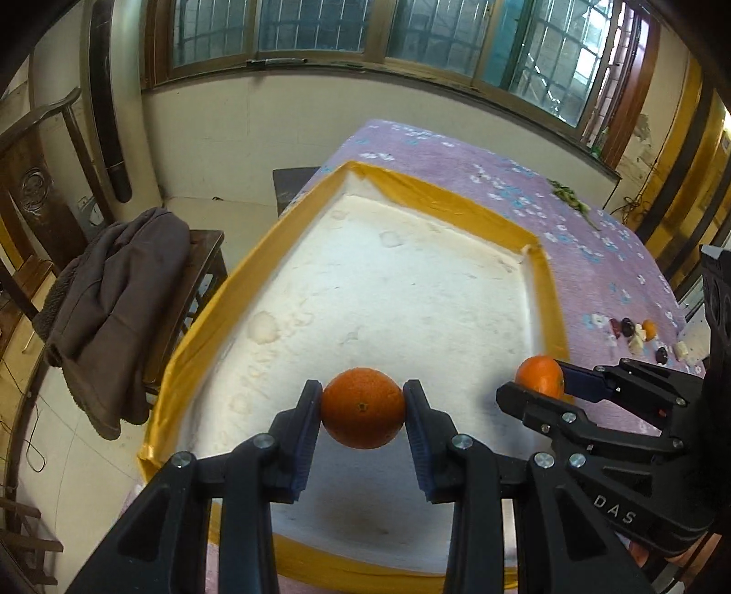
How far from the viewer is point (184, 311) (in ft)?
1.619

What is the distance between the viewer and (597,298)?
278 millimetres

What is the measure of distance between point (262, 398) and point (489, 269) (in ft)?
0.780

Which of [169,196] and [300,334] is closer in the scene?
[300,334]

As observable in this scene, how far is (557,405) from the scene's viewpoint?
104 mm

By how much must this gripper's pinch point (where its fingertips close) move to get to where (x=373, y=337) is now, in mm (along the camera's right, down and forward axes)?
(9, -19, 58)

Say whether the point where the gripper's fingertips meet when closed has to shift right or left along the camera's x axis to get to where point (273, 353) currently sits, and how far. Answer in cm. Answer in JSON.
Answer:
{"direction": "left", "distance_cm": 5.4}

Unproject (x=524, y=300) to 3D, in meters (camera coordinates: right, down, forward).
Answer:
(0.164, -0.014, 0.247)

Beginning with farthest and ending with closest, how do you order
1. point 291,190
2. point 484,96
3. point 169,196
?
point 169,196, point 484,96, point 291,190

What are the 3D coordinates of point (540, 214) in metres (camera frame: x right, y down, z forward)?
(0.313, -0.173, 0.394)

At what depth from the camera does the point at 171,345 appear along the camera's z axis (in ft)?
1.461

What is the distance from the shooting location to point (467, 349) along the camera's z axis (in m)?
0.198

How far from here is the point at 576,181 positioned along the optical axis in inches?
39.31

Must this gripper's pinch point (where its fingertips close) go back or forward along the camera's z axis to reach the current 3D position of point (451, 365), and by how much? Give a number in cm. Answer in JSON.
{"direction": "forward", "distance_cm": 5.7}

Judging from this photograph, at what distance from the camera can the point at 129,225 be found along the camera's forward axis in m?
0.506

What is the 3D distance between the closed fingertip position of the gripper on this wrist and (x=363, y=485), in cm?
5.7

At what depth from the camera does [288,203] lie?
2.523 ft

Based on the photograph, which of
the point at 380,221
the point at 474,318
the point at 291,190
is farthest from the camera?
the point at 291,190

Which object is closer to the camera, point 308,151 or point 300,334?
point 300,334

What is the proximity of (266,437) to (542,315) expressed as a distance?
9.40 inches

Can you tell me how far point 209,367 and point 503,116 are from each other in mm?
1382

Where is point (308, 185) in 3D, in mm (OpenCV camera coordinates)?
(-63, -155, 308)

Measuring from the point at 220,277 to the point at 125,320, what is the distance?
14.09 inches

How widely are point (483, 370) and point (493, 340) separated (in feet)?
0.107

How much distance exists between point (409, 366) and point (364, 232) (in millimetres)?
136

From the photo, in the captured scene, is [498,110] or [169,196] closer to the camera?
[498,110]

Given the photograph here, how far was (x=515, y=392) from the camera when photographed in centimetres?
12.7
